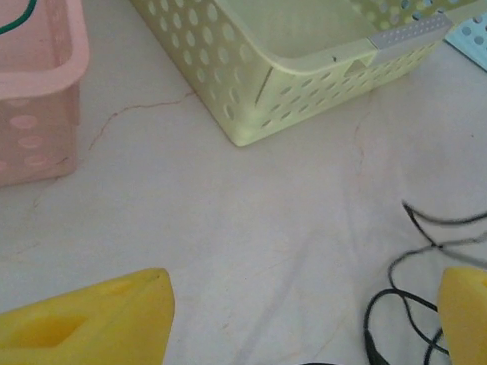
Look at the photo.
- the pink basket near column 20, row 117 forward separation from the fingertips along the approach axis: 58 millimetres
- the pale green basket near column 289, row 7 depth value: 329 millimetres
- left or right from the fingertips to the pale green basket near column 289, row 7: left
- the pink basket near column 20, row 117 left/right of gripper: left
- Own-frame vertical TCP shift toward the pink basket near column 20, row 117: up
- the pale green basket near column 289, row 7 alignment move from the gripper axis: 12 millimetres left and 31 millimetres up
